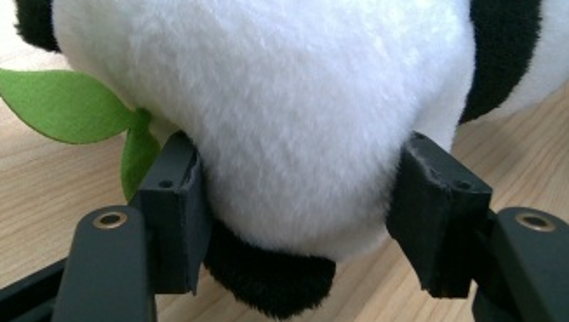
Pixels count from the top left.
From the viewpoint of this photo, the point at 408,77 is 8.1 cm away.
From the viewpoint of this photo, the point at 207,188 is 8.7 cm away.
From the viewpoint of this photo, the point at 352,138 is 7.6 cm away.
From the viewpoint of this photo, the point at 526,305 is 5.5 cm away.
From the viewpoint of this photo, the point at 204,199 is 8.4 cm away.
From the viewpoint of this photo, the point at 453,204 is 6.4 cm away.
